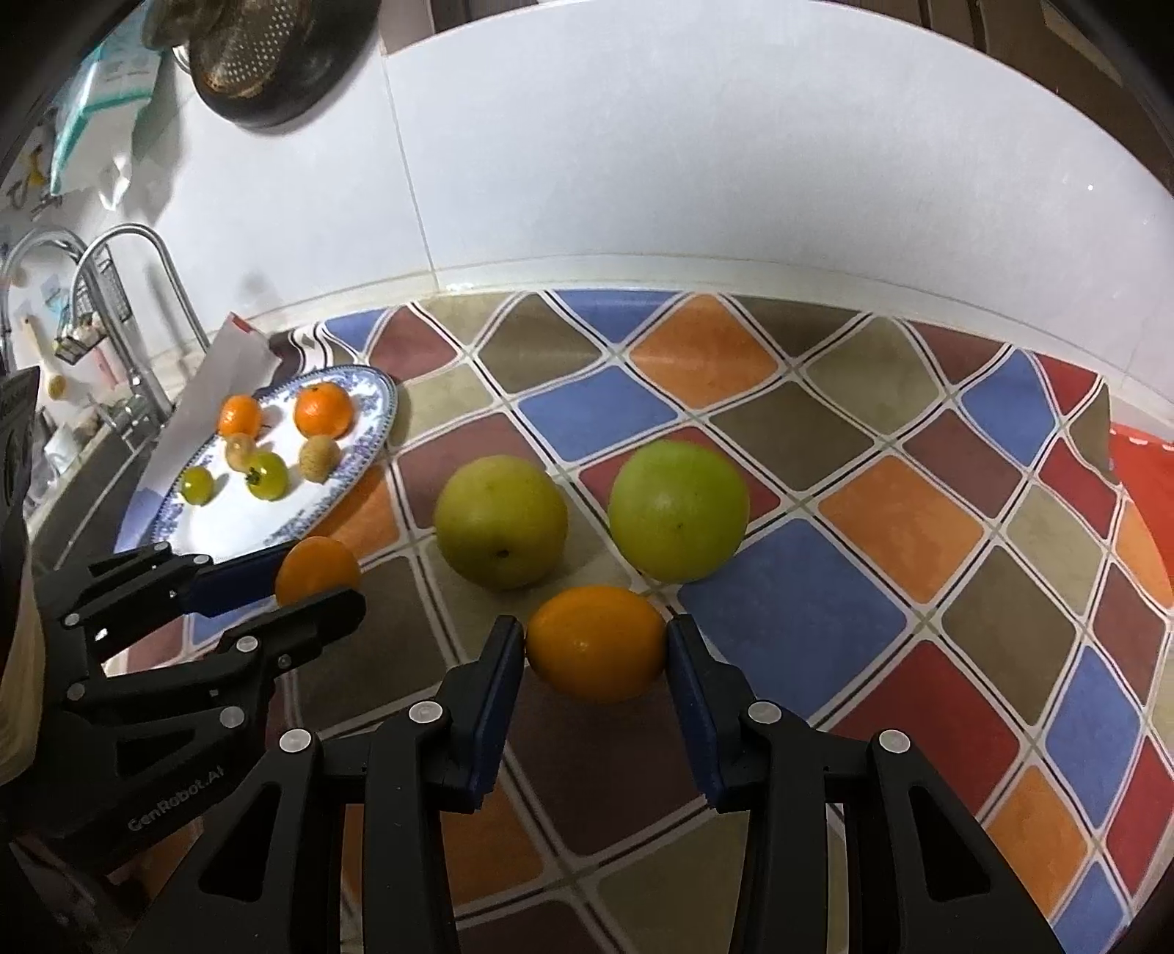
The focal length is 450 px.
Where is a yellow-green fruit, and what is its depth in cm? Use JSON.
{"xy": [499, 518], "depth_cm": 14.5}
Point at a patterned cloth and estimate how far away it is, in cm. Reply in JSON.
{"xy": [947, 568], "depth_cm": 15.0}
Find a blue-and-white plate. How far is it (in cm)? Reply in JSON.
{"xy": [234, 525], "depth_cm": 21.7}
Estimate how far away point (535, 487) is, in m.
0.152
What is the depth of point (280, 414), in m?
0.296
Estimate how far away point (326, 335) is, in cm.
32.1
